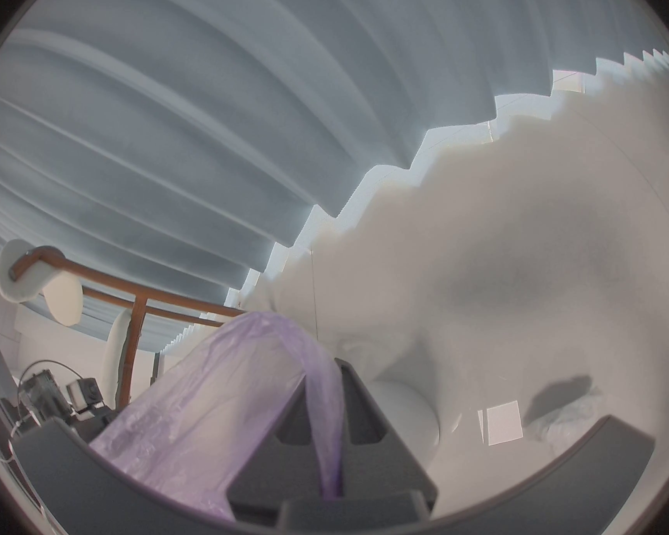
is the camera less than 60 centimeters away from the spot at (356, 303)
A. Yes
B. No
A.
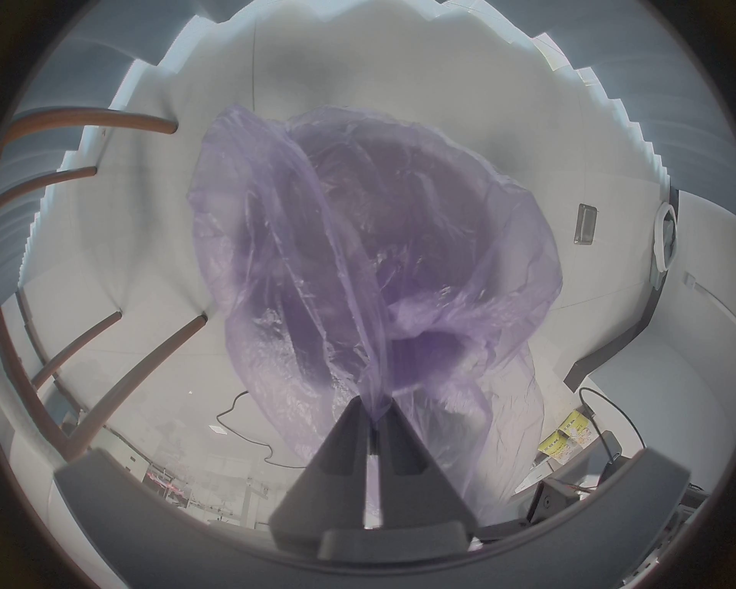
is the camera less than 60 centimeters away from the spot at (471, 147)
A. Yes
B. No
A.
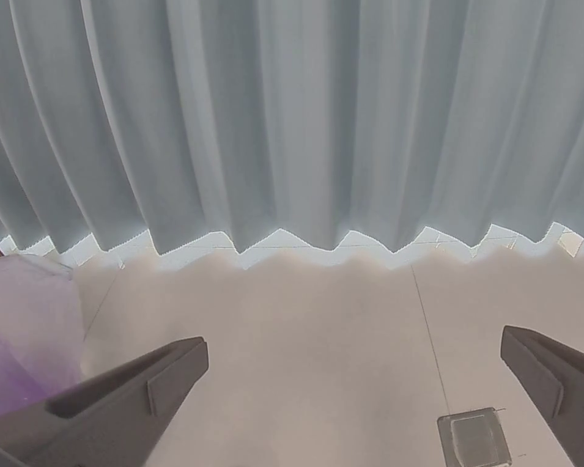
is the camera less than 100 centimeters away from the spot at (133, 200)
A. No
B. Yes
B.
